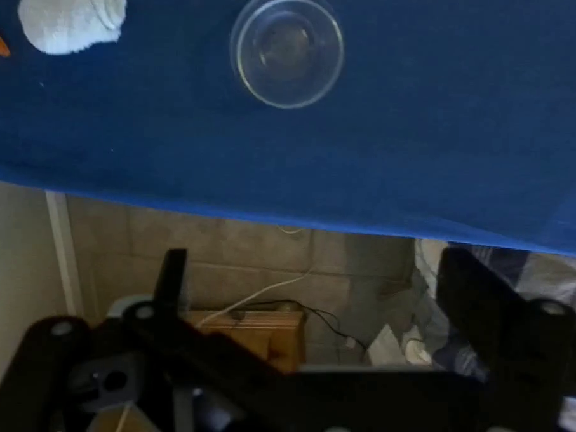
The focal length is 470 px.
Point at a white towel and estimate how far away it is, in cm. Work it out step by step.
Position in the image: (73, 4)
Endpoints: (18, 14), (124, 14)
Size in the image = 124 − 18 = 106 px
True size ≈ 8.6 cm
Depth = focal length × true size ÷ size in the image = 470 × 8.6 ÷ 106 = 38.1 cm
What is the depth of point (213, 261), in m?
1.715
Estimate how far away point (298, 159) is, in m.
0.462
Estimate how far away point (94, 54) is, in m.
0.436
